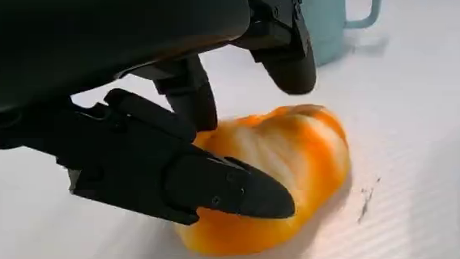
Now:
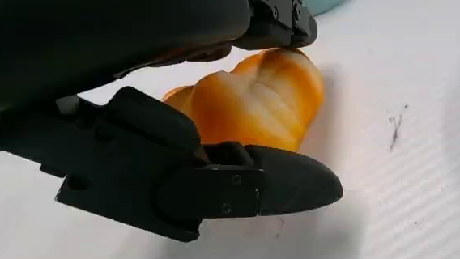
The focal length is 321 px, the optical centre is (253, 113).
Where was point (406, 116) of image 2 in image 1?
[376, 191]
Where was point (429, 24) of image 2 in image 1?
[410, 100]
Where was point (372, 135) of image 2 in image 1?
[343, 204]
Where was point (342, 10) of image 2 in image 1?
[333, 68]
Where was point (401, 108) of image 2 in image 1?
[373, 182]
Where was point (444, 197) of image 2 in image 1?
out of view
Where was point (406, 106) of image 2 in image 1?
[378, 180]
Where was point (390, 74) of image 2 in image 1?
[368, 144]
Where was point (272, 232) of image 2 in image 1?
out of view
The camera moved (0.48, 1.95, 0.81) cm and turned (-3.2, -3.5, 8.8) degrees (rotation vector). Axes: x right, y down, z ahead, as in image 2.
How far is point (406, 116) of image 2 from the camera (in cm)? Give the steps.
Match in image 1: (376, 191)
Lens distortion: small
Corrected for the turn = (376, 191) rotated by (3.2, 3.5, -8.8) degrees = (407, 153)
Parallax in y = 153 - 116 = 37 px
Pixels from centre = 153 - 113 = 40 px
Depth = (focal length · move down - pixels from centre · move ahead) / parallax = (321 · 1.95 - 40 · 0.81) / 37 = (625.95 - 32.4) / 37 = 593.55 / 37 = 16.0 cm
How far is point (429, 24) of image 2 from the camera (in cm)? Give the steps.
Match in image 1: (410, 100)
Lens distortion: small
Corrected for the turn = (410, 100) rotated by (3.2, 3.5, -8.8) degrees = (431, 55)
Parallax in y = 55 - 24 = 31 px
Pixels from centre = 55 - 113 = -58 px
Depth = (focal length · move down - pixels from centre · move ahead) / parallax = (321 · 1.95 - (-58) · 0.81) / 31 = (625.95 - (-46.98)) / 31 = 672.93 / 31 = 21.7 cm
